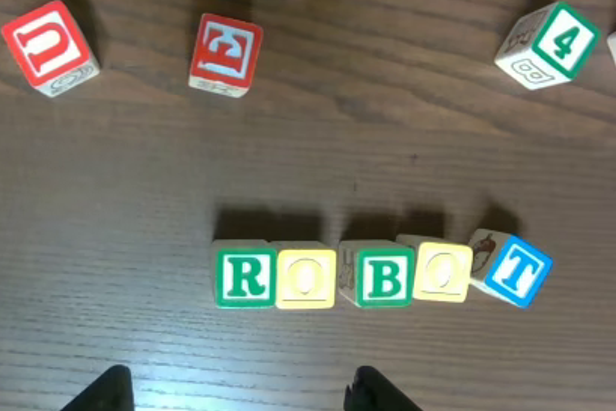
If I want a cropped picture showing the green-framed cube @ [244, 258] without the red-lettered cube @ [44, 35], should I cut from the right or left side? Answer in JSON.
Answer:
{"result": "left"}
Which side of the green-framed cube @ [244, 258], left or right in the camera view, faces away from the red-lettered cube @ [44, 35]? Answer in JSON.
Answer:
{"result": "right"}
